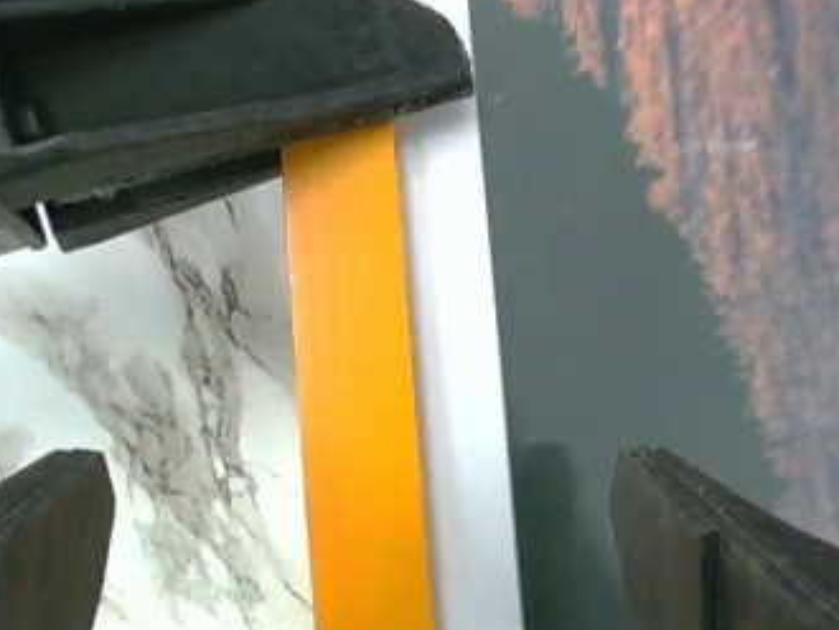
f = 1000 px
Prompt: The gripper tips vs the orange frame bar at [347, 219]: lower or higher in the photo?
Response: Lower.

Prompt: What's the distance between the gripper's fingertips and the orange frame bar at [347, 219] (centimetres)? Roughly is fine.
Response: ~5 centimeters.

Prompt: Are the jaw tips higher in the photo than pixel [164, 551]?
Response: Yes.

